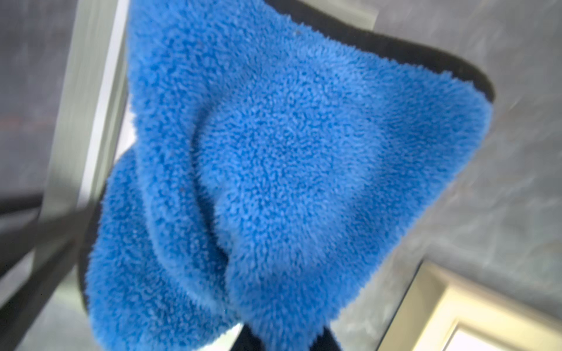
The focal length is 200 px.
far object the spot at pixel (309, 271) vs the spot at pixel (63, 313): the spot at pixel (63, 313)
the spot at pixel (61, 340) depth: 14.3 centimeters
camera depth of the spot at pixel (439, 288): 11.2 centimeters
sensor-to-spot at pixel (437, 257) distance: 12.7 centimeters
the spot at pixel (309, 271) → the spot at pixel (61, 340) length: 20.2 centimeters
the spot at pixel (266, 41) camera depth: 7.5 centimeters
